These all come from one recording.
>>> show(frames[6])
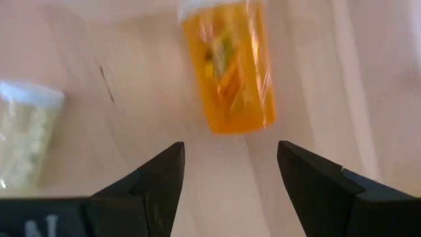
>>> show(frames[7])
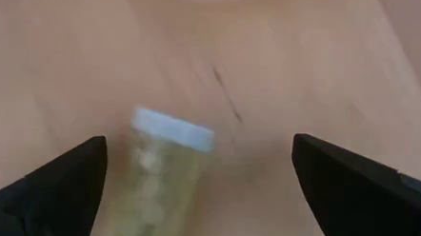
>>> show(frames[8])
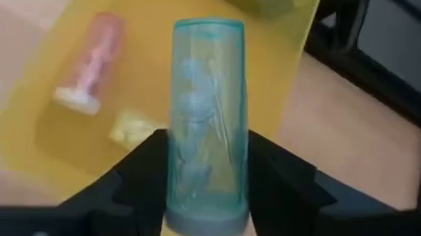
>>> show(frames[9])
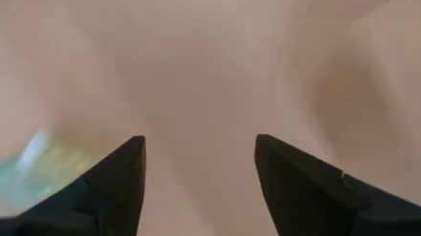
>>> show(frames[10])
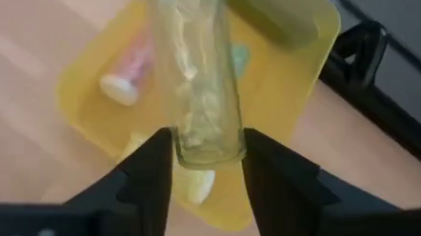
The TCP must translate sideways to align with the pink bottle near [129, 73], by 4.1 cm left.
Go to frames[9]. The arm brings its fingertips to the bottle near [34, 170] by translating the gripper 10.3 cm left, 6.0 cm down and 7.6 cm forward.
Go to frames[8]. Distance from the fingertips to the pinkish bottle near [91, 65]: 10.6 cm.
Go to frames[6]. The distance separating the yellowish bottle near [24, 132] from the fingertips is 11.4 cm.
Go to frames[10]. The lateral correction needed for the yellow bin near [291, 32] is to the right.
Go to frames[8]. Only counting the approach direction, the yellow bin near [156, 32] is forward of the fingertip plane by 13.1 cm.
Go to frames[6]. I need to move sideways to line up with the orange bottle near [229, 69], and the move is 0.1 cm left.
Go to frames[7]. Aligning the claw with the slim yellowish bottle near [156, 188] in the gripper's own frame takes 1.7 cm left and 1.3 cm down.
